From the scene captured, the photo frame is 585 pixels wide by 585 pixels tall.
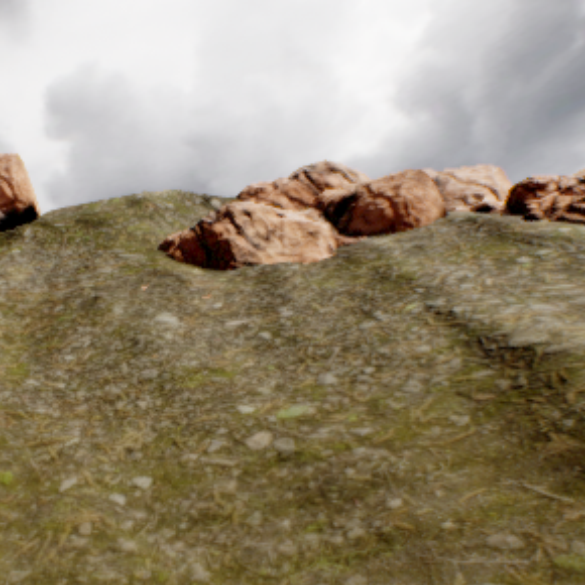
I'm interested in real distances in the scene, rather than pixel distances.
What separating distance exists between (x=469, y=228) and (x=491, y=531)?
35.4 metres

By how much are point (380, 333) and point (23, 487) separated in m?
21.2

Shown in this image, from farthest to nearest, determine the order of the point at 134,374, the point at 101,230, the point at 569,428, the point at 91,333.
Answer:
the point at 101,230 > the point at 91,333 > the point at 134,374 > the point at 569,428

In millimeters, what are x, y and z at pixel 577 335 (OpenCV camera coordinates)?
(11978, 2135, 31234)

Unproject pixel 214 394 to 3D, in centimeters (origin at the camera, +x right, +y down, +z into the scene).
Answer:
(-429, 556, 3431)

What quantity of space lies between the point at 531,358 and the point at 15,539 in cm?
2321

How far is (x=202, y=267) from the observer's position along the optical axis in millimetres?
59046

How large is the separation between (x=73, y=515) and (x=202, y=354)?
15.9 meters

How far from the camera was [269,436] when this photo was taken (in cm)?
2957

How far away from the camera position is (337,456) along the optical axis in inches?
1066

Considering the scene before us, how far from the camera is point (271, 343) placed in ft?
132

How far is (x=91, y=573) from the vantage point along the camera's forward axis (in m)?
21.6

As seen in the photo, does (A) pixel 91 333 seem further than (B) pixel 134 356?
Yes

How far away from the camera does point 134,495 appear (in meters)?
26.5

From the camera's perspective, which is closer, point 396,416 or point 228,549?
point 228,549

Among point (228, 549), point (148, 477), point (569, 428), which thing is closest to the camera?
point (228, 549)

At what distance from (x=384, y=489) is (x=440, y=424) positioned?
189 inches

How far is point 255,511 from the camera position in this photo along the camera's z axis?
2456cm

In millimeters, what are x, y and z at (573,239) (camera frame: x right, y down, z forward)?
(17556, -3074, 47255)

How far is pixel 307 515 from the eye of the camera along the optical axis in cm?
2372

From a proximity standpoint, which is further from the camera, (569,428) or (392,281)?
(392,281)

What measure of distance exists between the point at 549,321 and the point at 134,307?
27717 mm

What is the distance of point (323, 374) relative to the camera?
35133 mm
